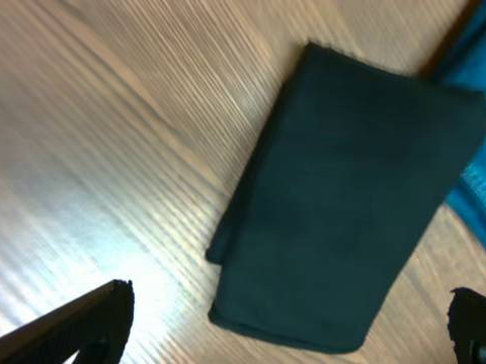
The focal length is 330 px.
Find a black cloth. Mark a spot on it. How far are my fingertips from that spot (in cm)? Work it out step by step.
Where the fingertips would meet: at (287, 299), depth ~ 9.5 cm
Black cloth: at (373, 135), depth ~ 22.4 cm
Forward = object depth - fingertip depth = 22.4 - 9.5 = 12.9 cm
Right of the fingertips ~ 5.7 cm
Down from the fingertips ~ -6.6 cm
Total distance = sqrt(forward**2 + right**2 + down**2) = sqrt(12.9**2 + 5.7**2 + (-6.6)**2) = 15.6 cm
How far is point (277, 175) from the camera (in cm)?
23.3
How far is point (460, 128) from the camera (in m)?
0.211
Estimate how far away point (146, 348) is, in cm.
28.2
